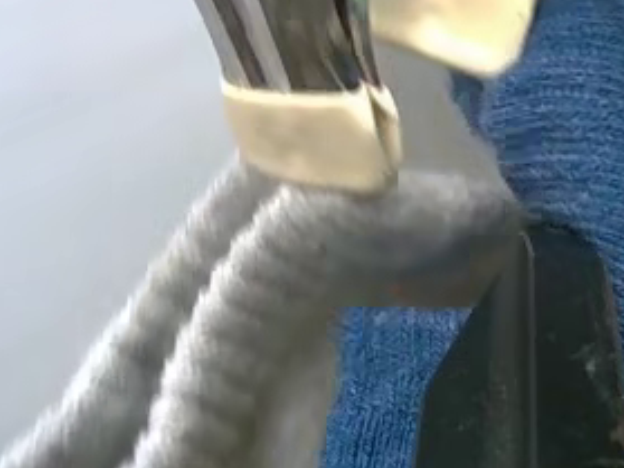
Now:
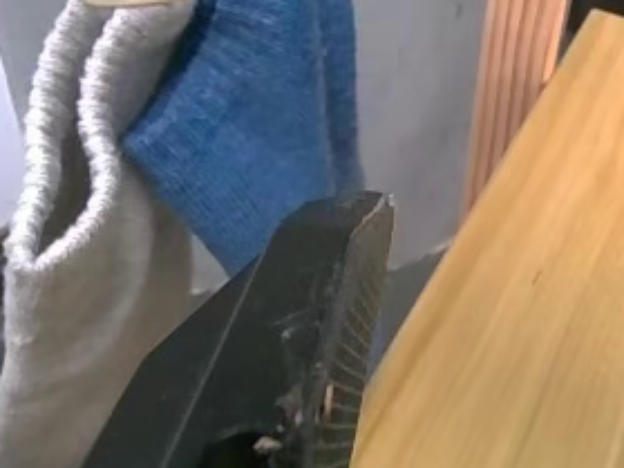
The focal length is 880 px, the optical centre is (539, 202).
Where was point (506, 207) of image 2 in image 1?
out of view
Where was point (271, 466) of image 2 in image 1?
on the gripper
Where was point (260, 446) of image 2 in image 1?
on the gripper
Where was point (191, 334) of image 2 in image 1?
on the gripper
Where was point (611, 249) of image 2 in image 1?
out of view
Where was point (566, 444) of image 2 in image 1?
out of view
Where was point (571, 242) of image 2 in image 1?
out of view
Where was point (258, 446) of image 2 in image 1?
on the gripper
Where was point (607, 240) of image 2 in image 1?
out of view
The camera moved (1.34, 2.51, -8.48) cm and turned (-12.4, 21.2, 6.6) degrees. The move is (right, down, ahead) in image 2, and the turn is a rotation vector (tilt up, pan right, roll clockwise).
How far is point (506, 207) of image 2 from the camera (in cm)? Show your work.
Same point in image 1: out of view, so can't triangulate
Depth ≈ 43.9 cm
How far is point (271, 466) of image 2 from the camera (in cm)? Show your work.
Same point in image 1: it moves with the camera, so can't triangulate
Depth ≈ 6.2 cm
